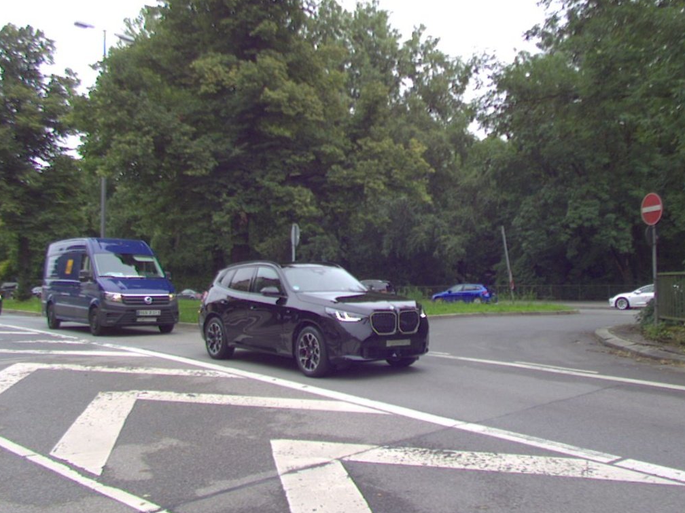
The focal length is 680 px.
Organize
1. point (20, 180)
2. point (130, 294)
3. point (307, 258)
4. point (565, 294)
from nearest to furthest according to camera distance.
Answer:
point (130, 294) → point (20, 180) → point (565, 294) → point (307, 258)

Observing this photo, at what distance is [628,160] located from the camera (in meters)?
45.8

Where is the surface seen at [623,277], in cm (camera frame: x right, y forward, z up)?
(1913, 4511, -139)

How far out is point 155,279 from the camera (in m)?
18.9

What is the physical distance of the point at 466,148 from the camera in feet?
182

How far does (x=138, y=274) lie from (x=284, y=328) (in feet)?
35.0

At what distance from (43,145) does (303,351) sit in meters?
36.9

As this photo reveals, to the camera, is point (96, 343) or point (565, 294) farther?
point (565, 294)

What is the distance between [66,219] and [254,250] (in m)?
21.3

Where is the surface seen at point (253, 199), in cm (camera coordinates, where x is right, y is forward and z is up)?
(-292, 2273, 182)

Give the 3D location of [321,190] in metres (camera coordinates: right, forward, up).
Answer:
(-0.71, 23.43, 2.22)

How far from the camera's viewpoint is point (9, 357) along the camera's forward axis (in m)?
13.3

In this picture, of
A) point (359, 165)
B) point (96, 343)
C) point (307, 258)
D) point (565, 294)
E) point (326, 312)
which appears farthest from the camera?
point (307, 258)

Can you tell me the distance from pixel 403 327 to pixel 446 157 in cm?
5132

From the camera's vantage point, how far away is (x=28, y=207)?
42.5 meters

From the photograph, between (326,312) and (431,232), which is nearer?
(326,312)

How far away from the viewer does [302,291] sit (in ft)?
39.5

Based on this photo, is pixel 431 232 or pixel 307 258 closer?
pixel 431 232

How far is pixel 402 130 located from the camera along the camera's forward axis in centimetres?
5175

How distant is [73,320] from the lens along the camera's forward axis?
60.5 ft

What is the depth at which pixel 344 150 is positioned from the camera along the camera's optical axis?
23724 mm

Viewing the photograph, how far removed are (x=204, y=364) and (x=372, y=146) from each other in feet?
42.2

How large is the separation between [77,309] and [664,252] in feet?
125
